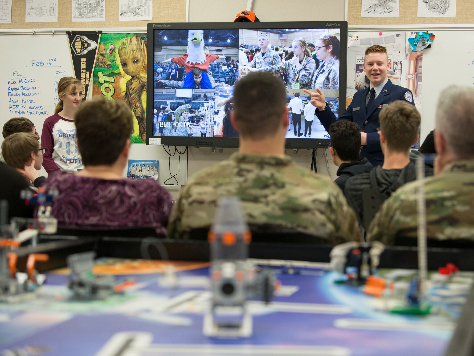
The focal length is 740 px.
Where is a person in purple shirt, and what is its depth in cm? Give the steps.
Position in the image: (106, 178)
Endpoints: (90, 101), (118, 228)
Size in the image = √((118 − 90)² + (228 − 101)²) = 130 px
True size ≈ 47.3 cm
Depth = focal length × true size ÷ size in the image = 740 × 47.3 ÷ 130 = 269.2 cm
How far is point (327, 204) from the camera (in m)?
2.556
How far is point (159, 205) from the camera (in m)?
2.752
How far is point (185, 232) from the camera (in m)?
2.606
